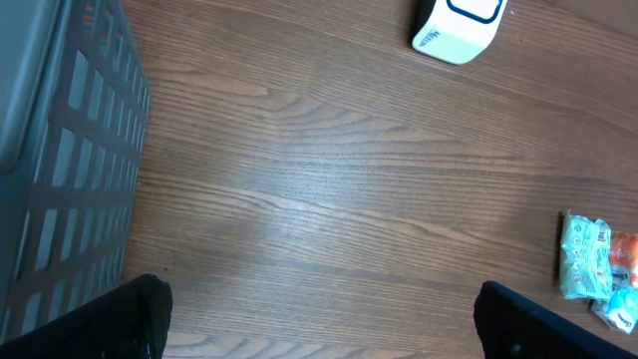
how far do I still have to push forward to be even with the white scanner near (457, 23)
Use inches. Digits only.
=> 13.9
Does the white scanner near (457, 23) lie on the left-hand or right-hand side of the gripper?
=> right
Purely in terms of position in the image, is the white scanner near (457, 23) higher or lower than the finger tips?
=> higher
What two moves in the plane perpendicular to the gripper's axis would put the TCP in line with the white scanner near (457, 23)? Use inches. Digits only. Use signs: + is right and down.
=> [6.3, -2.8]
